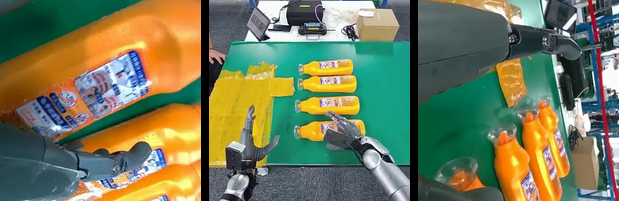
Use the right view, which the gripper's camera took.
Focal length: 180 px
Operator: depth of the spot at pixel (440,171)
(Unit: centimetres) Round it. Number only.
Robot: 29
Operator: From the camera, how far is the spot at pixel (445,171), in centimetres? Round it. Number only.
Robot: 29
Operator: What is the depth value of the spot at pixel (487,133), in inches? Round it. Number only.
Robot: 16
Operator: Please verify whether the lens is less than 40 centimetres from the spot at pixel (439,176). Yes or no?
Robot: yes
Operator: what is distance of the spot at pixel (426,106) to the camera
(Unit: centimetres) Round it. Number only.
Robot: 29
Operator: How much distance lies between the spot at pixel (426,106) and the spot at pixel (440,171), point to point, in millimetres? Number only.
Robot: 105
